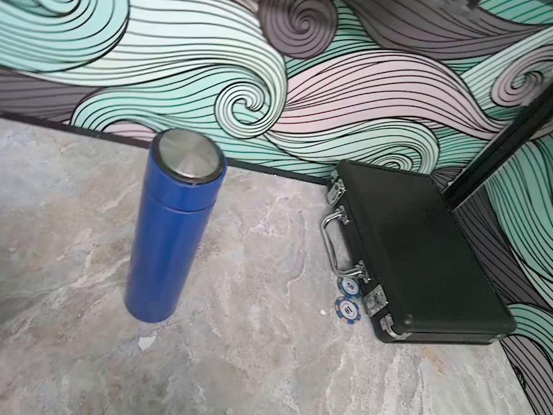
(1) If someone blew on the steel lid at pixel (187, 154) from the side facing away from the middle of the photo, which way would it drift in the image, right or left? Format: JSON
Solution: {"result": "right"}
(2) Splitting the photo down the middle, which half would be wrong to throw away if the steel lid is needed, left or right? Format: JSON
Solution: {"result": "left"}
